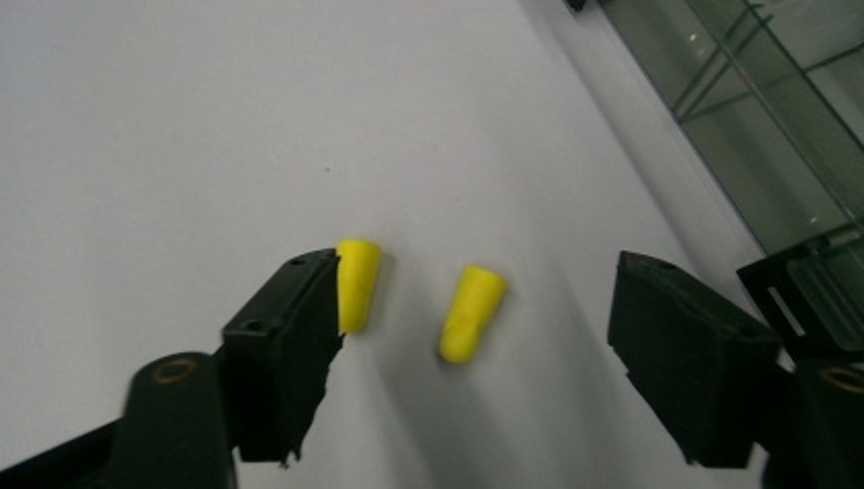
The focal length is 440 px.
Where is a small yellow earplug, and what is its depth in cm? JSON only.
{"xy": [481, 290], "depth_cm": 11.2}
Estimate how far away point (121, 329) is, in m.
0.131
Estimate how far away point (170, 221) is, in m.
0.139
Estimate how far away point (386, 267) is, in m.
0.128
